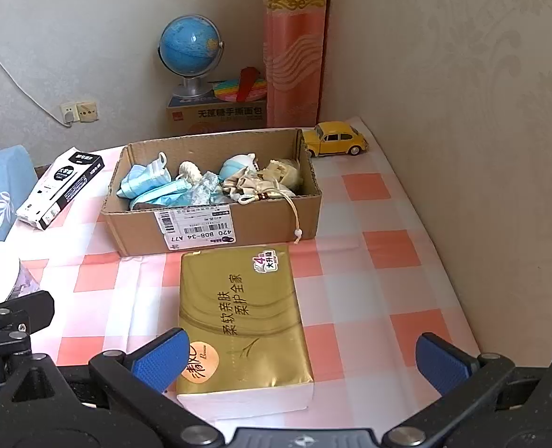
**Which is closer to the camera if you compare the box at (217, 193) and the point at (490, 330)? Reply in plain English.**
Comparing the box at (217, 193) and the point at (490, 330), the smaller distance from the camera belongs to the point at (490, 330).

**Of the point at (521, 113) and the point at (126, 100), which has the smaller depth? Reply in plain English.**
In this photo, of the point at (521, 113) and the point at (126, 100), the one closer to the camera is the point at (521, 113).

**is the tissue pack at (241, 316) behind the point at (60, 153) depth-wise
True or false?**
False.

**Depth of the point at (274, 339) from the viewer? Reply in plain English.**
The point at (274, 339) is at a depth of 236 millimeters.

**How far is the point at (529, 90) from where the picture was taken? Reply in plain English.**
The distance from the camera to the point at (529, 90) is 206 millimeters.

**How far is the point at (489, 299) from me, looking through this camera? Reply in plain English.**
The point at (489, 299) has a depth from the camera of 280 millimeters.

